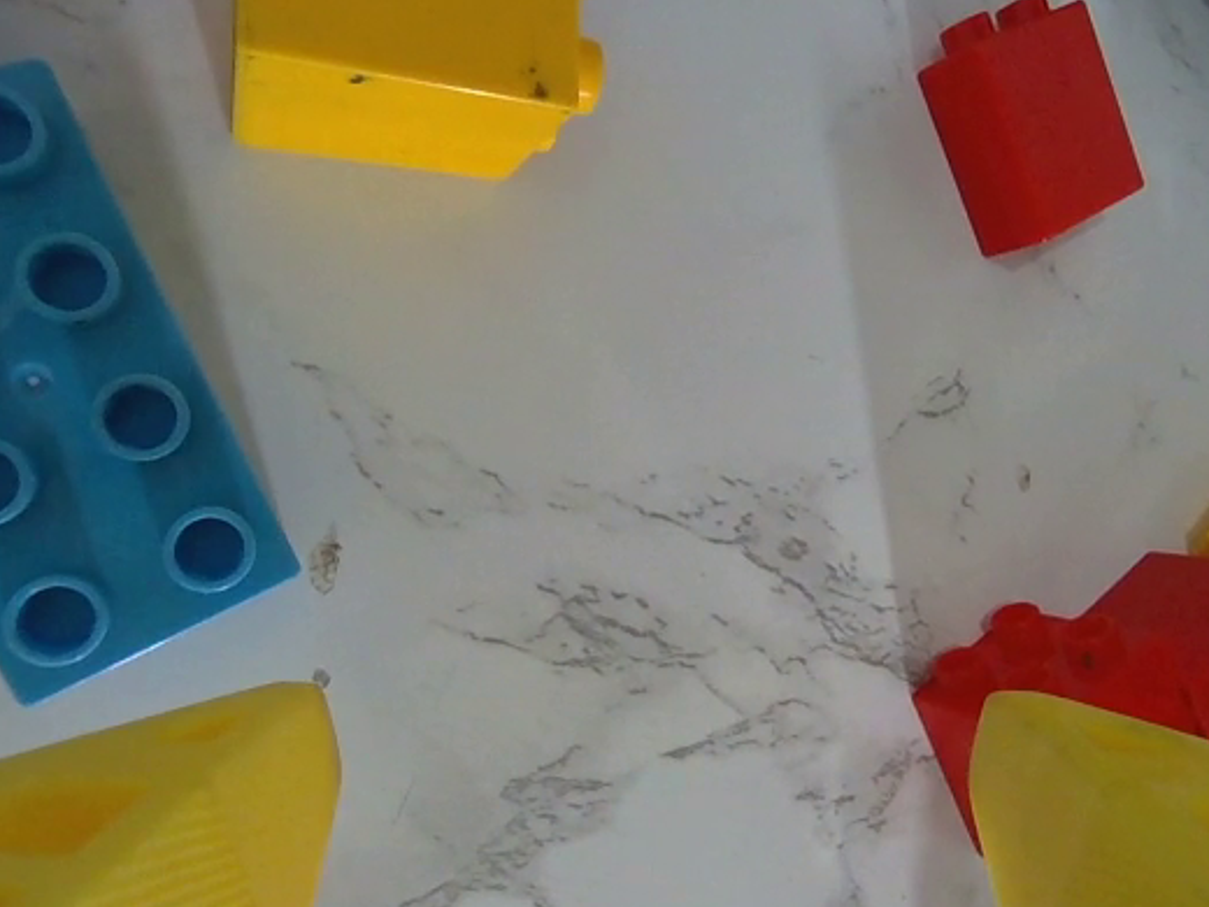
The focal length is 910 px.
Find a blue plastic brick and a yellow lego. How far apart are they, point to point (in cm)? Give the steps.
Blue plastic brick: pixel (94, 515), depth ≈ 9.6 cm
Yellow lego: pixel (408, 36), depth ≈ 10.2 cm
Gap across the image ≈ 6.2 cm
Depth gap = 10.2 - 9.6 = 0.6 cm
Straight-line distance = √(gap across the image² + depth gap²) = √(6.2² + 0.6²) = 6.2 cm
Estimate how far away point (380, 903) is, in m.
0.130
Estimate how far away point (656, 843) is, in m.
0.149
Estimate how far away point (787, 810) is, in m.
0.160
